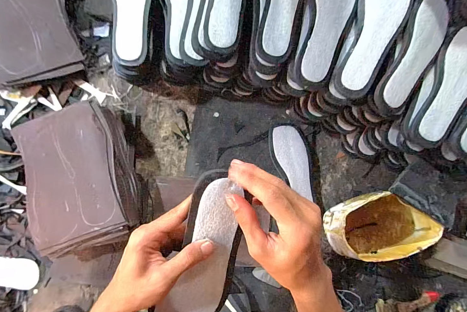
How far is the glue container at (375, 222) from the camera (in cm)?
53.5
